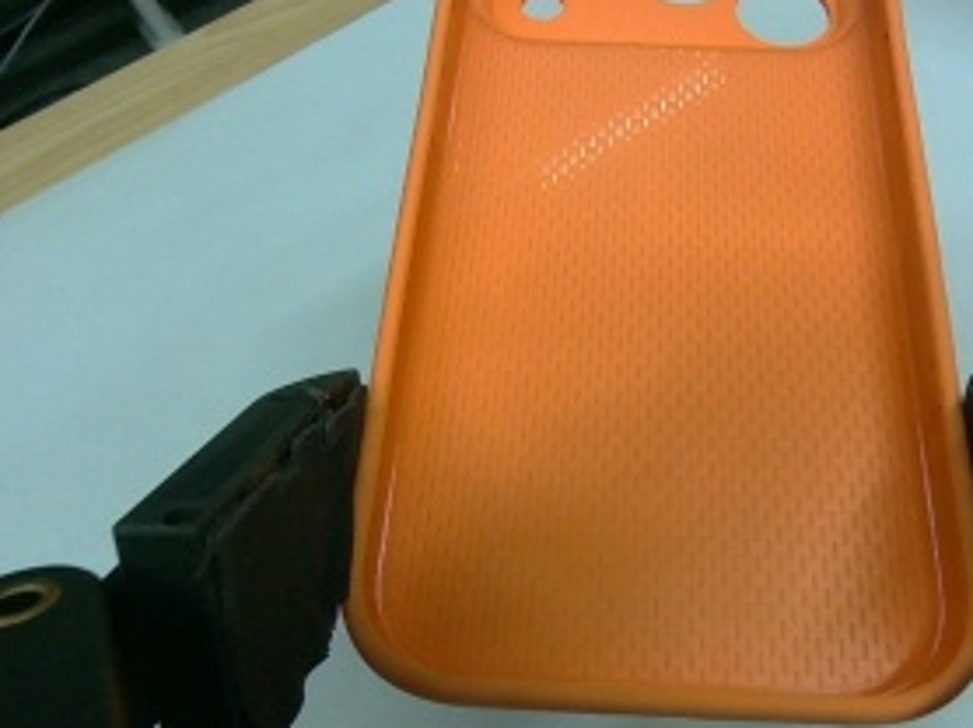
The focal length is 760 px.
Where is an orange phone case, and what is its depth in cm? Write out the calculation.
Pixel: (666, 526)
Edges: (379, 346), (950, 346)
Apparent size = 950 - 379 = 571 px
Real size ≈ 6.6 cm
Distance = focal length · real size / apparent size = 760 · 6.6 / 571 = 8.8 cm
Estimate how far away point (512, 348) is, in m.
0.094
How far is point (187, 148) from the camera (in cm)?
29.7
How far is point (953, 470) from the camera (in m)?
0.082
